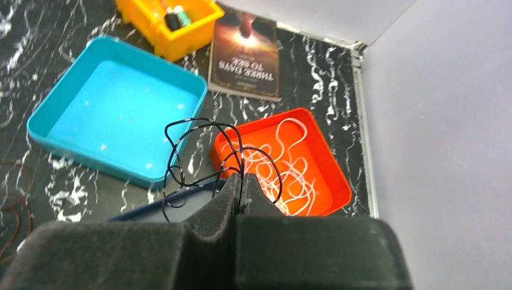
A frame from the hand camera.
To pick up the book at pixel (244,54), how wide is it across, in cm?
I'd estimate 14.5 cm.
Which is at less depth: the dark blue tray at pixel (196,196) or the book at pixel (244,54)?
Closer: the dark blue tray
